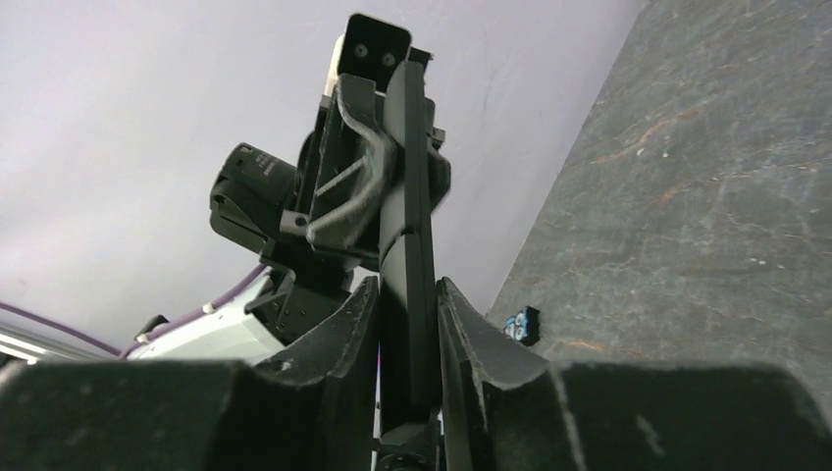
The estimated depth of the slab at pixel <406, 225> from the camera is 5.4 in.
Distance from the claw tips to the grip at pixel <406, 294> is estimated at 1.0 in.
